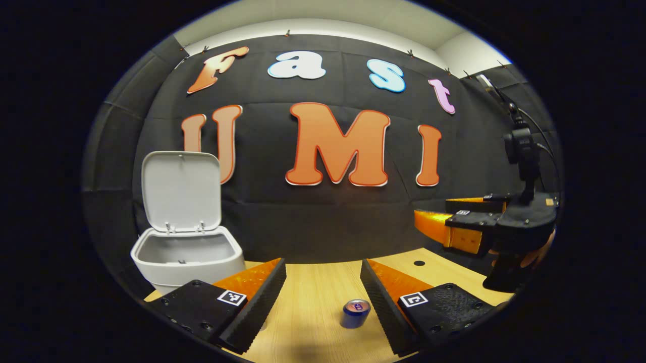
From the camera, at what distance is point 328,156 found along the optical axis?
0.544 meters

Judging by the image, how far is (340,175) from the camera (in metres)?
0.555

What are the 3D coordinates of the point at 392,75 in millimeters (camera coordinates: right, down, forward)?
(346, -603, 559)

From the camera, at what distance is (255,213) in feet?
1.788

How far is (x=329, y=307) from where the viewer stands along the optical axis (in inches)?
13.53

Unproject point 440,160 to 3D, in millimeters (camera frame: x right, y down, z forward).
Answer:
(560, -132, 605)

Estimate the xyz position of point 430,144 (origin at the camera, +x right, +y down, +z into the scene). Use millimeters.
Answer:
(485, -205, 586)

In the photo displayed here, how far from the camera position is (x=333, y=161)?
0.547m

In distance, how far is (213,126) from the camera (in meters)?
0.501

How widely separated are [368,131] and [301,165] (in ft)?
0.928

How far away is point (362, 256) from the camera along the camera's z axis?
60.6 centimetres

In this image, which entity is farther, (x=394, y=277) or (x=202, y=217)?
(x=202, y=217)

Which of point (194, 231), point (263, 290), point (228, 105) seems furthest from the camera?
point (228, 105)

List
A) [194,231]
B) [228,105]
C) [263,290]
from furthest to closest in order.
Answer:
[228,105], [194,231], [263,290]

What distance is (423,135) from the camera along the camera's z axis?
1.902 ft

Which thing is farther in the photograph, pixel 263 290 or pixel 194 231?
pixel 194 231

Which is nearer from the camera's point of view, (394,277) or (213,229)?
(394,277)

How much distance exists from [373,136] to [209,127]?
653 mm

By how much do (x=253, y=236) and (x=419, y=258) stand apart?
2.373 feet

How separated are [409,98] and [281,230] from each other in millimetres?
854

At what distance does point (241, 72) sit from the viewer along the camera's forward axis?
501 mm

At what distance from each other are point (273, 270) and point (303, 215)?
448 millimetres

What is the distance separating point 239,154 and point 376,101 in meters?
0.587
